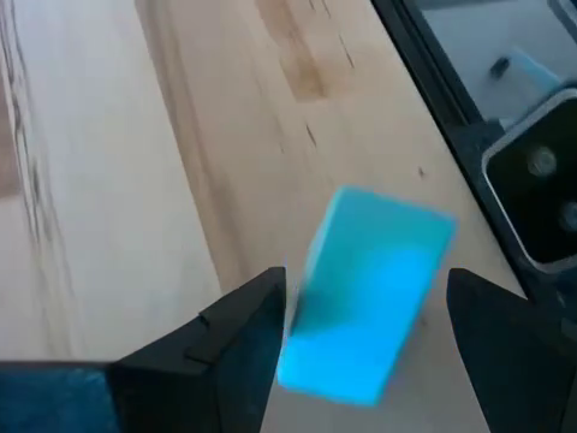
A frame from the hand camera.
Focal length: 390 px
To be in line with the teal block located at 366,307, the fingertips should slide 0.003 m left.
